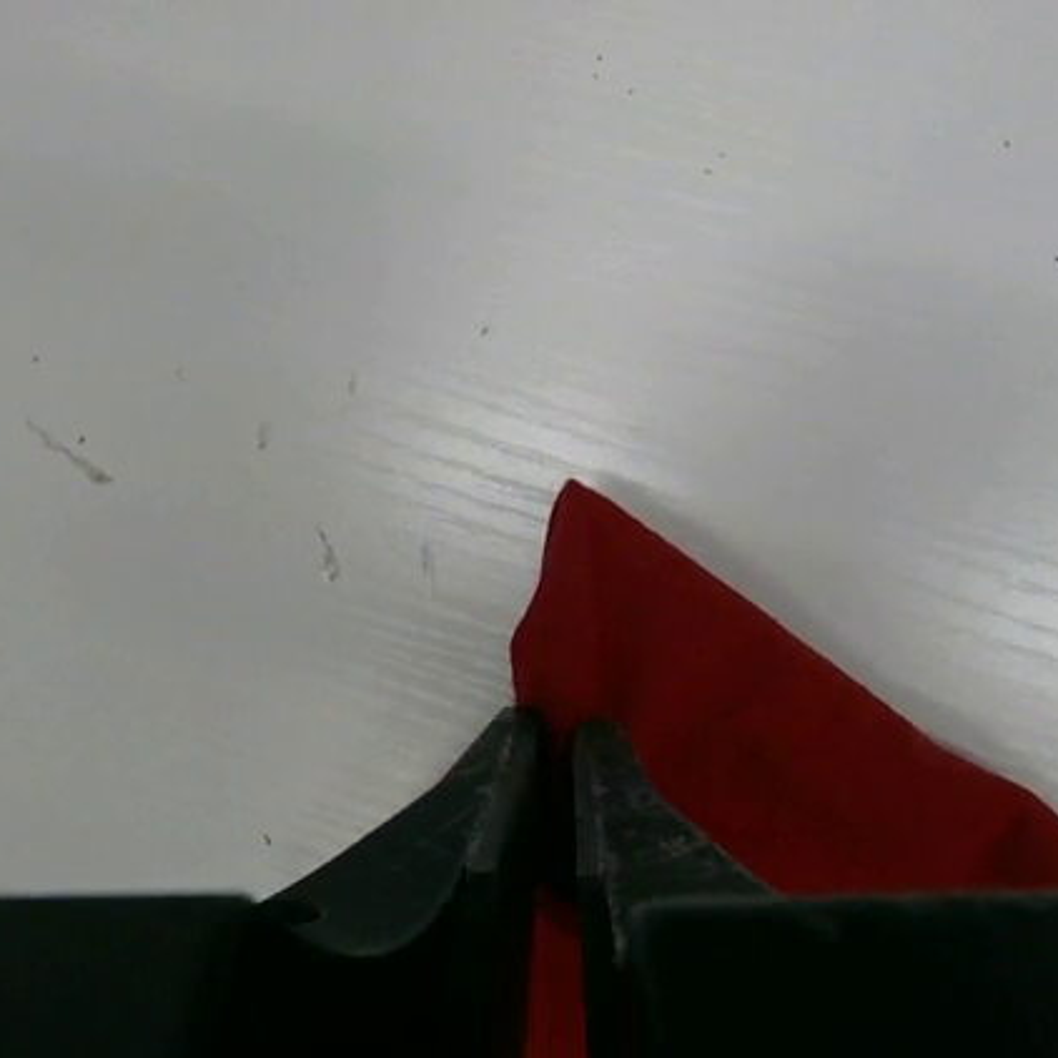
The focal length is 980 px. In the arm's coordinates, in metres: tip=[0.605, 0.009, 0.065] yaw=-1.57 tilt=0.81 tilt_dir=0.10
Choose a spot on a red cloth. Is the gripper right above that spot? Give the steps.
Red cloth: at (796, 765)
Going straight down, the gripper lands at: (580, 695)
Gap right in the picture ~ 0.038 m
Gap up in the picture ~ -0.012 m
Picture right, in the arm's axes = (cos(yaw), sin(yaw)) = (cos(-1.57), sin(-1.57)) = (0.001, -1.000)
Picture up, in the arm's axes = (-sin(yaw), cos(yaw)) = (1.000, 0.001)
Move = gap right * picture right + gap up * picture up = 0.038 * (0.001, -1.000) + (-0.012) * (1.000, 0.001) = (-0.012, -0.038) m
Goal = tip + move = (0.605, 0.009) + (-0.012, -0.038) = (0.593, -0.029) m
Distance to move = sqrt((-0.012)**2 + (-0.038)**2) = 0.040 m
Lined up (within 0.02 m)? 0.040 >= 0.02, so no
